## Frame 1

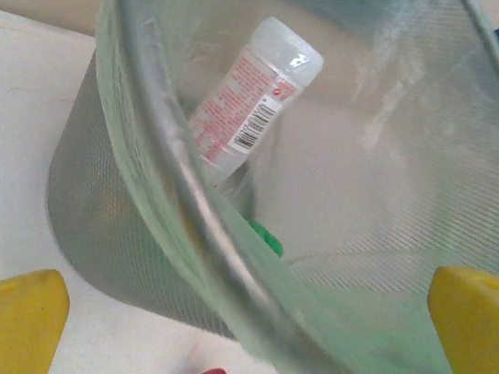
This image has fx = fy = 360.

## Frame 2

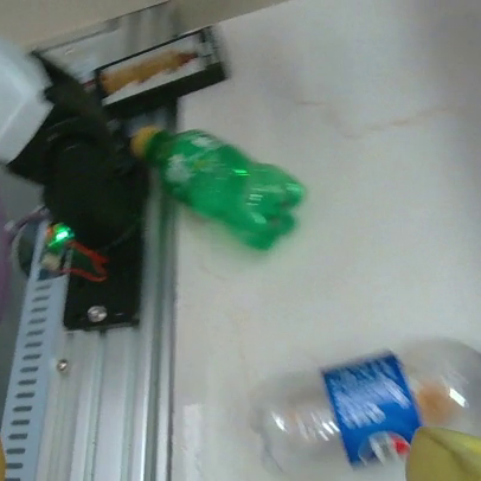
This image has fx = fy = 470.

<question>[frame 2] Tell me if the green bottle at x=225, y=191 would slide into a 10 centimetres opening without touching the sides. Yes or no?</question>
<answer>yes</answer>
